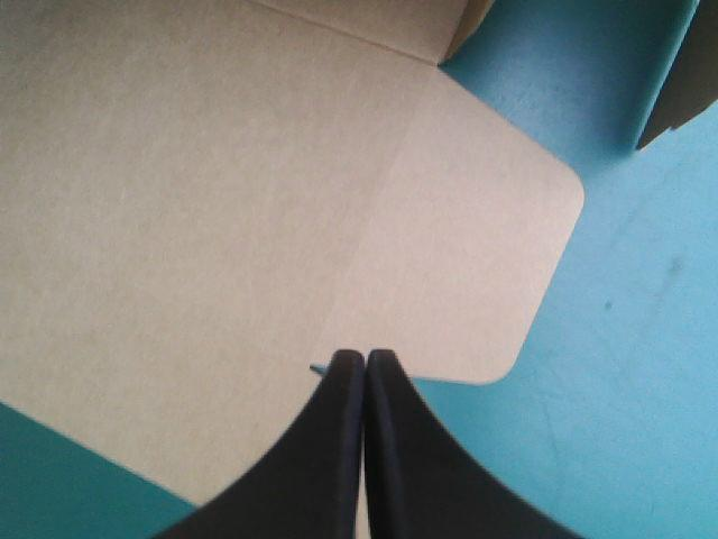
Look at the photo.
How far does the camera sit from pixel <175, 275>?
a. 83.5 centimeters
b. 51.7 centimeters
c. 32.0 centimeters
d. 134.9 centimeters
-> c.
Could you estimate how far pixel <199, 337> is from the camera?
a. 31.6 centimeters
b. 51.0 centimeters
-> a.
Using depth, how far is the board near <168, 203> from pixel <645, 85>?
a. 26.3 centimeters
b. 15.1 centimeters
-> a.
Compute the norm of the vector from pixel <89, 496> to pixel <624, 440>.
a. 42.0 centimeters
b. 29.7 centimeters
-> b.
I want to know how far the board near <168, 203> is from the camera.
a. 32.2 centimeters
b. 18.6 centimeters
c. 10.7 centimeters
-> a.
